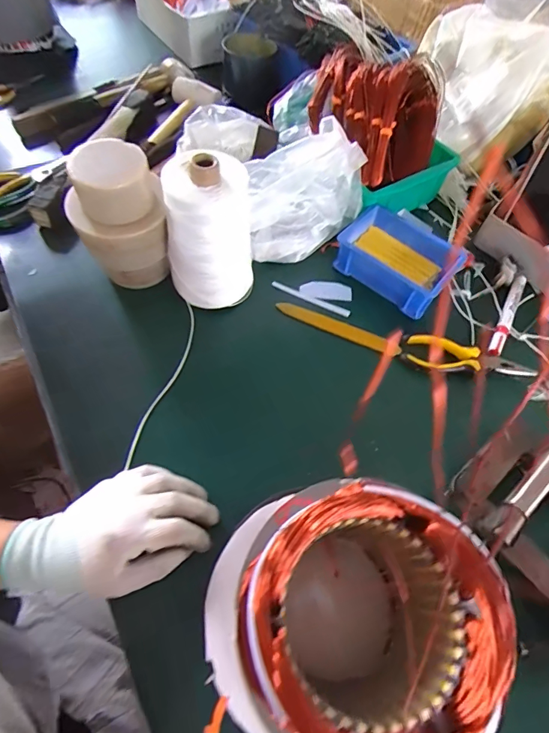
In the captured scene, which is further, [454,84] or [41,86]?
[41,86]

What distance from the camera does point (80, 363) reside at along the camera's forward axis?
20.37 inches

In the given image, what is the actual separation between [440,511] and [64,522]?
32.3cm

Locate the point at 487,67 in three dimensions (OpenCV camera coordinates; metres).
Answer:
(0.293, -0.411, 0.553)

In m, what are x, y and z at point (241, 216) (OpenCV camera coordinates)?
(-0.038, -0.171, 0.460)

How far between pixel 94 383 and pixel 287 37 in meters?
0.665

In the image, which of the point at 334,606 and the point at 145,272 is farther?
the point at 145,272

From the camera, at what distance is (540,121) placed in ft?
1.909

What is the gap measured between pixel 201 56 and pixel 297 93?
1.095ft

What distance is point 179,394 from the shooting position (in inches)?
19.76

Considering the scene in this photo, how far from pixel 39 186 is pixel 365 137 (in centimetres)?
47.3

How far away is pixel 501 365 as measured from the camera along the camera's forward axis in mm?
490

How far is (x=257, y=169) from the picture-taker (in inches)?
17.42

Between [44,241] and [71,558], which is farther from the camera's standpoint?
[44,241]

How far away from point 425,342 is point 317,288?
0.522 feet

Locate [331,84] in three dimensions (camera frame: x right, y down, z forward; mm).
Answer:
(84, -411, 586)

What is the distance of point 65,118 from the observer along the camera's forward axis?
0.685m

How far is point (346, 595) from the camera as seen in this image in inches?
14.12

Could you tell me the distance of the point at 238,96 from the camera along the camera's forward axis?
0.781m

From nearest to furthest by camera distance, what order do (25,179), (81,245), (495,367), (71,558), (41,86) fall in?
(71,558)
(495,367)
(81,245)
(25,179)
(41,86)

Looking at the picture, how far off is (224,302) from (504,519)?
0.382 metres

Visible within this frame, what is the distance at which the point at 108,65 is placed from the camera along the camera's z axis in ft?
3.668

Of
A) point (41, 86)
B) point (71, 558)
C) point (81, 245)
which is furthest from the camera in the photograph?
point (41, 86)
